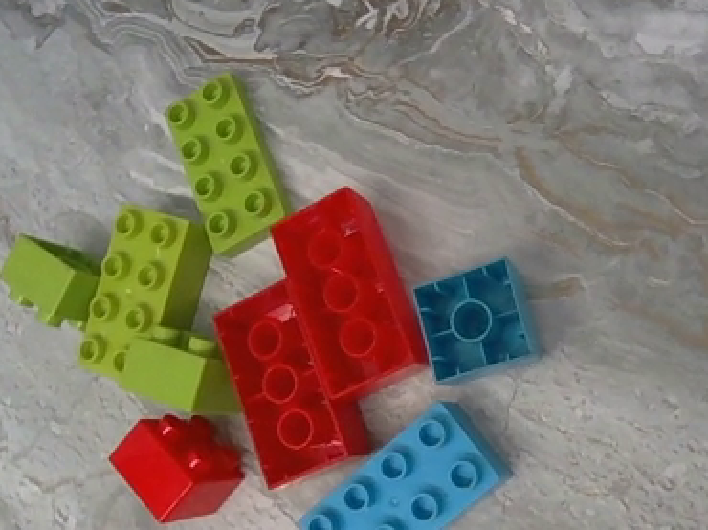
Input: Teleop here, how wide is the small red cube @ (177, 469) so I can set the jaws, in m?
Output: I'd put it at 0.042 m.
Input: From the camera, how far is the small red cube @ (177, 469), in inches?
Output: I'd estimate 9.7 in.
